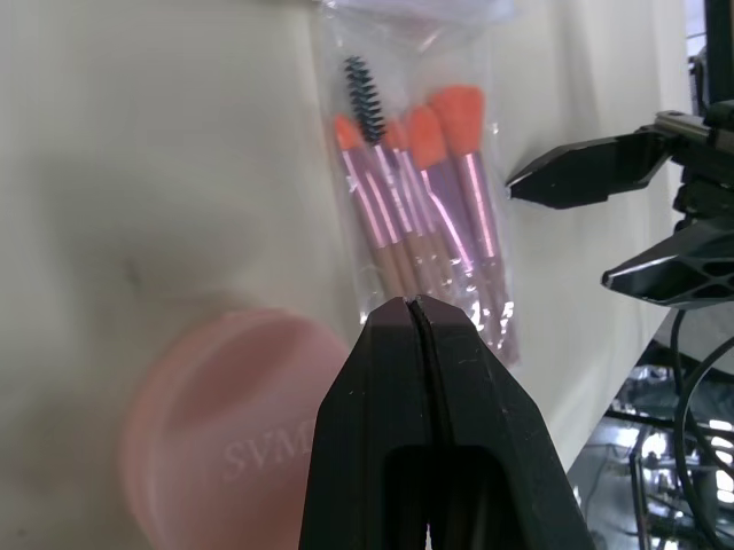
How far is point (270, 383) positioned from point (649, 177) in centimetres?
20.5

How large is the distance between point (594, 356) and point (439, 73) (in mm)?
200

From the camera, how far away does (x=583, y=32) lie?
261 mm

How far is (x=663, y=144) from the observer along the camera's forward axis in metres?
0.202

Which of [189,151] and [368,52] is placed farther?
[368,52]

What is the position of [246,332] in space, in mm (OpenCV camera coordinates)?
(-25, 12, 93)

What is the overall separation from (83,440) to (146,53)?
0.076 meters

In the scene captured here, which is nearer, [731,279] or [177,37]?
[177,37]

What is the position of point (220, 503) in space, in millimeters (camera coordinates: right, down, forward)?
(-28, 44, 86)

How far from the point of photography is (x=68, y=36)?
0.081 meters

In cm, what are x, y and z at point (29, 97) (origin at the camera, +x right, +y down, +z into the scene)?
(-5.8, -3.0, 7.7)

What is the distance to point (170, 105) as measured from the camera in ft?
0.309

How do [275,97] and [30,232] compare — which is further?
[275,97]

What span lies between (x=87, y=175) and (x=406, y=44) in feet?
0.347

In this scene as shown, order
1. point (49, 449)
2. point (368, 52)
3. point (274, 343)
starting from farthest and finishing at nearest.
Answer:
point (368, 52) → point (274, 343) → point (49, 449)

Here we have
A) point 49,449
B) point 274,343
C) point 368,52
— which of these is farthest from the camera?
point 368,52

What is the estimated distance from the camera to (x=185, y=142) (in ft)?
0.316

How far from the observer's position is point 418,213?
0.482 ft

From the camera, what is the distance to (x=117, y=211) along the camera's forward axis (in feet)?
0.285

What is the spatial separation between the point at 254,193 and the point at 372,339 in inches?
2.09

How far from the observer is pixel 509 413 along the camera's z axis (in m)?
0.061

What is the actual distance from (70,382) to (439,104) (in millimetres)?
133

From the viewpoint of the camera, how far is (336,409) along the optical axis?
0.064 metres
